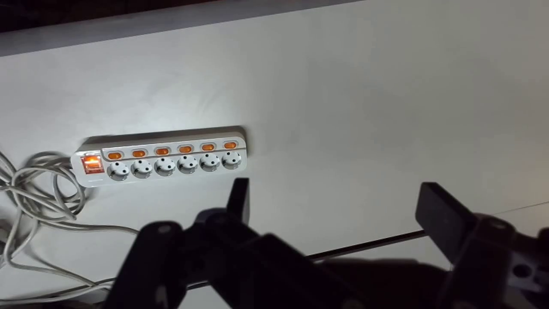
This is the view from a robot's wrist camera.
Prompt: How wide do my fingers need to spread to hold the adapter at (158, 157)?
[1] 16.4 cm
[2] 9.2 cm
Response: 2

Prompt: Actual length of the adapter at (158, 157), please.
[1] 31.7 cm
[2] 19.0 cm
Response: 1

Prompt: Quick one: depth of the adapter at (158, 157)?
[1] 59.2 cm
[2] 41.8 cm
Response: 1

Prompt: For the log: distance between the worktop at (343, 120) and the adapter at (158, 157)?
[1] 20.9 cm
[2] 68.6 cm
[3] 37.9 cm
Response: 3

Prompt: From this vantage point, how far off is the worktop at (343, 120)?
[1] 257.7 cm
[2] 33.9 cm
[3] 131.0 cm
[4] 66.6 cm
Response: 4

